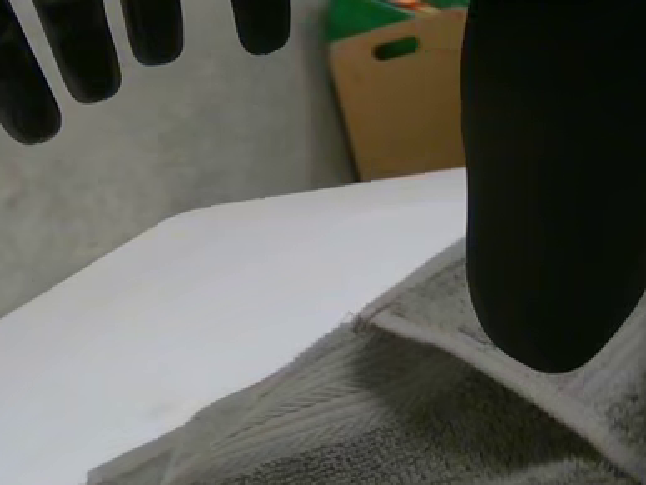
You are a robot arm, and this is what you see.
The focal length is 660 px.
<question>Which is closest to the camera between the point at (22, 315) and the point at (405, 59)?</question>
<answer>The point at (22, 315).</answer>
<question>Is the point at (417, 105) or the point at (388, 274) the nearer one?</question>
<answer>The point at (388, 274).</answer>
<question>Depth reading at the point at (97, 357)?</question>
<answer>47.5 centimeters.</answer>
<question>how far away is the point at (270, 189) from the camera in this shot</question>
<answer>111.8 centimeters.</answer>
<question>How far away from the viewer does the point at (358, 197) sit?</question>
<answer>70.3 centimeters.</answer>
